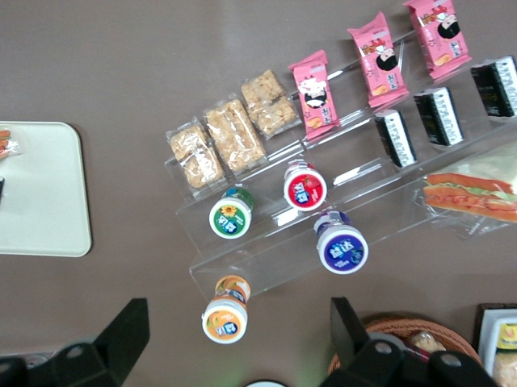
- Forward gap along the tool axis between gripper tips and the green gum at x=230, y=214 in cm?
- The green gum at x=230, y=214 is 26.0 centimetres ahead.
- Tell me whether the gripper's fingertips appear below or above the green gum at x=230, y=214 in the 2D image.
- In the 2D image, the gripper's fingertips are below the green gum at x=230, y=214.
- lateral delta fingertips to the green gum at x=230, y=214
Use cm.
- 3.3 centimetres to the left.
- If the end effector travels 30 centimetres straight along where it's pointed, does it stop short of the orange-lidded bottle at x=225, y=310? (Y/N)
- N
